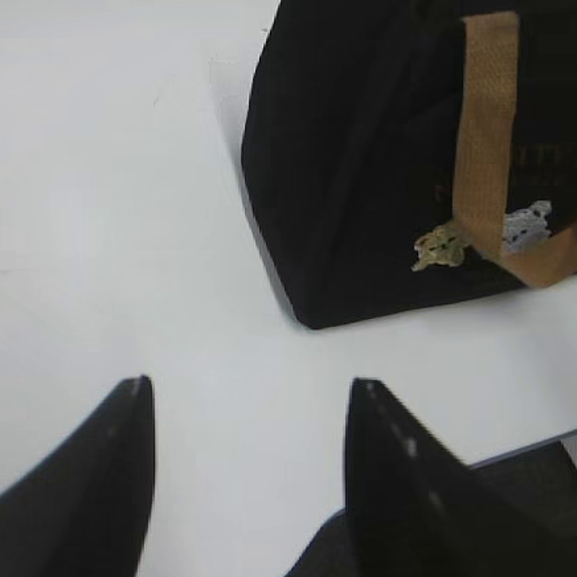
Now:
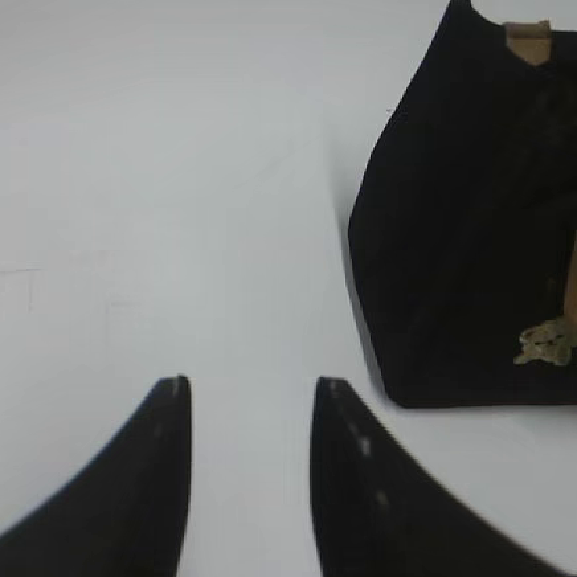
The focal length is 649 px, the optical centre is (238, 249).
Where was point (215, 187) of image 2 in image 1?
[96, 132]
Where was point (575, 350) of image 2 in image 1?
[466, 249]
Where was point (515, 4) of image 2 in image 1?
out of view
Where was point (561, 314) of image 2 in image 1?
[451, 217]
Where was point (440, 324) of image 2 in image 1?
[339, 245]
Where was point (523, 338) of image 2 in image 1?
[418, 246]
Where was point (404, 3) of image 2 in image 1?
out of view
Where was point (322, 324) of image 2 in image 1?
[226, 260]
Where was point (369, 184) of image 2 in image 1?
[255, 110]
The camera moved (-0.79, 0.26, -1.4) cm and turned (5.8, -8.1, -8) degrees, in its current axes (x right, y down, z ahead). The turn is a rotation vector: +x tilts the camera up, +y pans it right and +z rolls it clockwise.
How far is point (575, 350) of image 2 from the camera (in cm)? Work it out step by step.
Match in image 1: (466, 249)
Lens distortion: small
With the camera's turn undone = (466, 249) rotated by (-5.8, 8.1, 8) degrees = (570, 358)
Parallax in y = 358 - 350 = 8 px, too small to triangulate
Depth by eye ≈ 35.3 cm
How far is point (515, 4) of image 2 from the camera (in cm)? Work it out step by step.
Match in image 1: out of view, so can't triangulate
Depth by eye ≈ 72.3 cm
